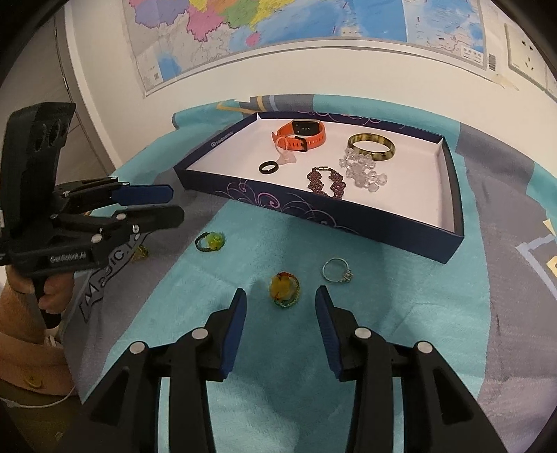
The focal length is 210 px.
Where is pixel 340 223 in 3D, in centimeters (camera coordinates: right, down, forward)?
(4.6, -1.3, 15.7)

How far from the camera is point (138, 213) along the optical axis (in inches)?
4.88

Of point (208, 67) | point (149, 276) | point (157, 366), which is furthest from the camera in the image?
point (208, 67)

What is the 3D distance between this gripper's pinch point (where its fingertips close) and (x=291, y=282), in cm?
1.3

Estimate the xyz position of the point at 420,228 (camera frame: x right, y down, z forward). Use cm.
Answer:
(9.1, -0.8, 11.7)

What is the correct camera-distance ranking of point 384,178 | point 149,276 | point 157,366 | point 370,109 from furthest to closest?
1. point 370,109
2. point 384,178
3. point 149,276
4. point 157,366

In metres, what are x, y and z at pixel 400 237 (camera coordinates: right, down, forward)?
(0.085, -0.002, 0.134)

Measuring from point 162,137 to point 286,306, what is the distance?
563 millimetres

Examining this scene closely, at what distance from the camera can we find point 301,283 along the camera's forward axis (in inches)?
5.52

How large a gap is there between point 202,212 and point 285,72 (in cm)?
31.4

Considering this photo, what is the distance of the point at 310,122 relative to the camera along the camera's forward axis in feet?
0.853

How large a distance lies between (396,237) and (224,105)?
0.456m

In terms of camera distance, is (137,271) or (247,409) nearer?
(247,409)

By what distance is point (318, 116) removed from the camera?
273 millimetres

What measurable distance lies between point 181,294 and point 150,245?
0.266 ft

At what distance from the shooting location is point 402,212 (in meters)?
0.163

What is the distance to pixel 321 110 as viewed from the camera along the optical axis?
31.6cm

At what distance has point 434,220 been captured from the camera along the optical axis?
15.1cm

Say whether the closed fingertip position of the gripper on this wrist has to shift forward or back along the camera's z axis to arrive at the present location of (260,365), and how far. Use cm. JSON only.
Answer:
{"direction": "back", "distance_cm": 2.0}

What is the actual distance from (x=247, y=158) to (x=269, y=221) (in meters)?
0.126

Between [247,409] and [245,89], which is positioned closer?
[247,409]

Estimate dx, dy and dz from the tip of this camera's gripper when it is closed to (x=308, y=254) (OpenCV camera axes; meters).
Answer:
(0.020, -0.027, 0.025)

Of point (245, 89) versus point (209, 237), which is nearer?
point (209, 237)

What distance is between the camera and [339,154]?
9.20 inches

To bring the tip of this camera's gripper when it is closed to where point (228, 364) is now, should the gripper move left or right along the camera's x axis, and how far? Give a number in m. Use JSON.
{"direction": "left", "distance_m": 0.021}

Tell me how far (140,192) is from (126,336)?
0.414 ft

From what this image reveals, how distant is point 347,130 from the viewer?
0.261 metres
